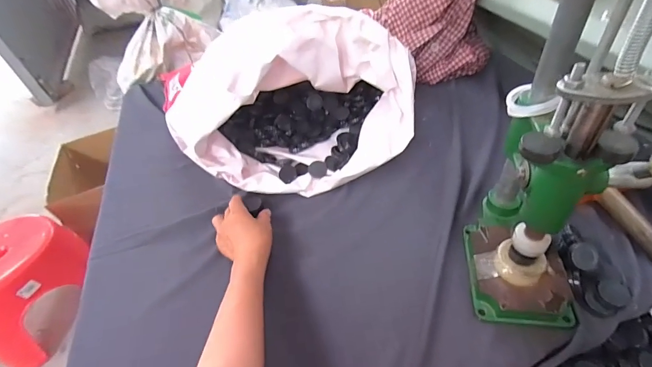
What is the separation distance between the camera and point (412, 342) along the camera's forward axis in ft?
1.356

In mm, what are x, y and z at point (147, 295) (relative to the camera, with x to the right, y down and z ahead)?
(-272, 170, 530)

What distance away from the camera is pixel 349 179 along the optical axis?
0.597m

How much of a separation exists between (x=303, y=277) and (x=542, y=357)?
0.319 m

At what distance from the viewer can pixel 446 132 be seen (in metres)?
0.668

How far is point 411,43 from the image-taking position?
0.739 m

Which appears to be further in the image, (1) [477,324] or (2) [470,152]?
(2) [470,152]

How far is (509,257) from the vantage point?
1.380 ft

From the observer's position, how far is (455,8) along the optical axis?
27.79 inches

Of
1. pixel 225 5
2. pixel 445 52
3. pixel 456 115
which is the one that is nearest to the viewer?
pixel 456 115

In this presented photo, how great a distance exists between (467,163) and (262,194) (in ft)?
1.222

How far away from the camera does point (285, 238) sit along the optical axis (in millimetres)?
553

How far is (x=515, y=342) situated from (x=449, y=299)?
86mm

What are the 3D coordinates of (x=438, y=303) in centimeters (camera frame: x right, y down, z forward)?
(14.8, 15.6, 43.8)

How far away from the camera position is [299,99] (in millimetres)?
727

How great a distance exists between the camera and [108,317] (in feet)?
1.623

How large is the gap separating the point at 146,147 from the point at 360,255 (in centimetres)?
62.8

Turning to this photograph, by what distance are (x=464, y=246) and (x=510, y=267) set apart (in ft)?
0.273

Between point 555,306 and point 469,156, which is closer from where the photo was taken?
point 555,306

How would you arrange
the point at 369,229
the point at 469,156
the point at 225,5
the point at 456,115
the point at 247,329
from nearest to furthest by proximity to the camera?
the point at 247,329 → the point at 369,229 → the point at 469,156 → the point at 456,115 → the point at 225,5

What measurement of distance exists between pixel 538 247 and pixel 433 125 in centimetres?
37.2

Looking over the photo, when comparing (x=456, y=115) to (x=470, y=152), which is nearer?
(x=470, y=152)

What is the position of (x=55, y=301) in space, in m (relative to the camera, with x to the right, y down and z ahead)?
(-0.825, 0.360, 1.075)
